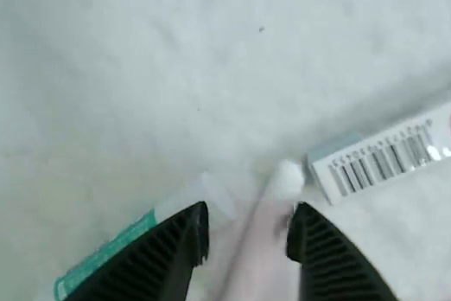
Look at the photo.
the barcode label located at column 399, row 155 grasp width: 1.3 centimeters.
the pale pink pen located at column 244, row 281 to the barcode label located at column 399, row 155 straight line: 7.3 centimeters.
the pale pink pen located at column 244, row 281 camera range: 15.0 centimeters.
